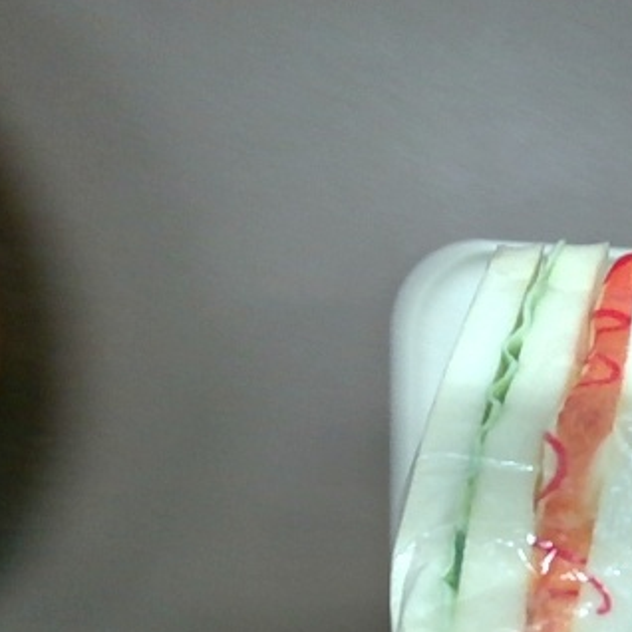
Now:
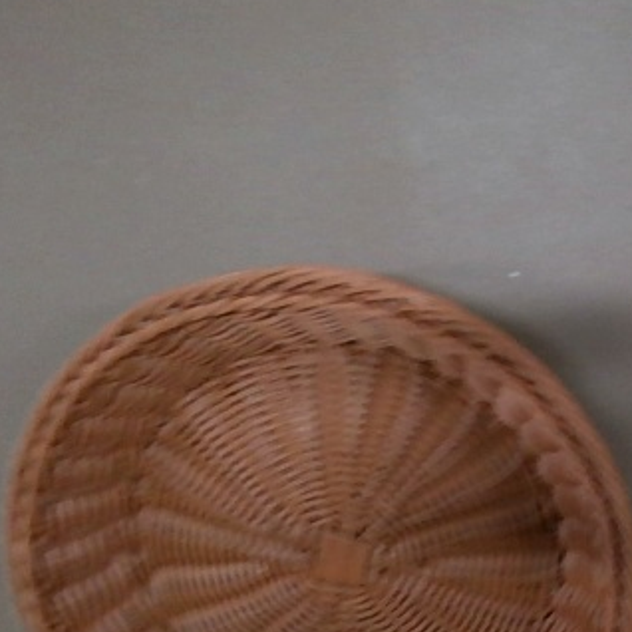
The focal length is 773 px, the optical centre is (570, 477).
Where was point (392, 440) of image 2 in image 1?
out of view
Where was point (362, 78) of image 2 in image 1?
out of view
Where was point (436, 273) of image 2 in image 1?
out of view
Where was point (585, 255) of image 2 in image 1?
out of view
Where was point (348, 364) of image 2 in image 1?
out of view
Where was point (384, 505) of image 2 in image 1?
out of view
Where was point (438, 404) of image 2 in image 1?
out of view
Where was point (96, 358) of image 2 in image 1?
out of view
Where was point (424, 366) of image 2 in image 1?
out of view
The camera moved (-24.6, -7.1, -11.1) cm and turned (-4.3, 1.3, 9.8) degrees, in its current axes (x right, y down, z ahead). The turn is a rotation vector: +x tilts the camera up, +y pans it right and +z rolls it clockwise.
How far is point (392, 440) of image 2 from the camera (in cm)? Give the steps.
Match in image 1: out of view, so can't triangulate
Depth by eye ≈ 38.1 cm
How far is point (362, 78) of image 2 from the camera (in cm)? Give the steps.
Match in image 1: out of view, so can't triangulate
Depth by eye ≈ 34.3 cm
